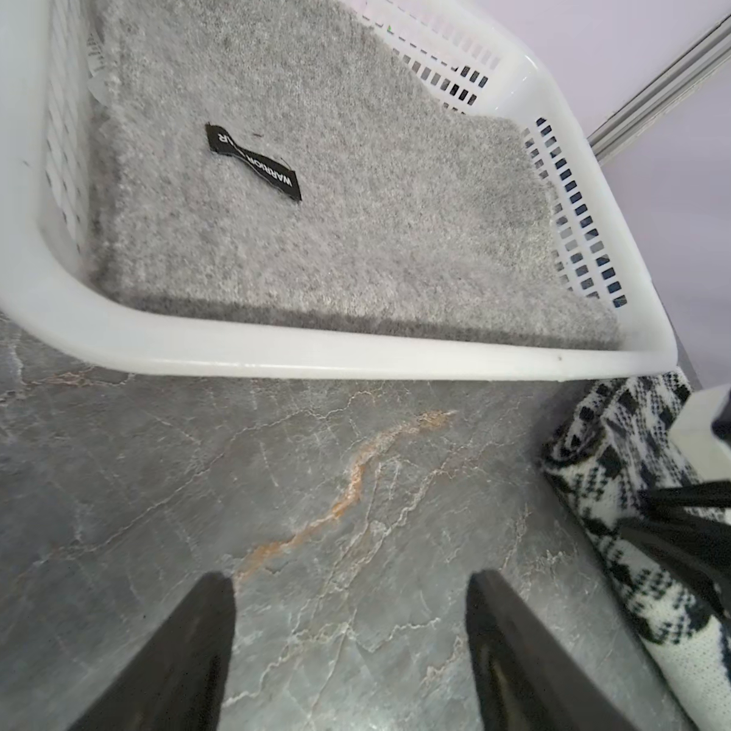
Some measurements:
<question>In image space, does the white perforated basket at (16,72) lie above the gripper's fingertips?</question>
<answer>Yes.</answer>
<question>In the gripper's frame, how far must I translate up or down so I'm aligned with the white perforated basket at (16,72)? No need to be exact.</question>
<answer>Shift 10 centimetres up.</answer>
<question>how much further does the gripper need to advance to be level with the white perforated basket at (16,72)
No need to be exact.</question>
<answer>Close to 5 centimetres.</answer>
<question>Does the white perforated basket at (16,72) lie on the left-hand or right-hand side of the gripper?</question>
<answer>Left, as far as I can tell.</answer>
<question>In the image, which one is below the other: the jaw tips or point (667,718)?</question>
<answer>Point (667,718) appears below the jaw tips in the image.</answer>
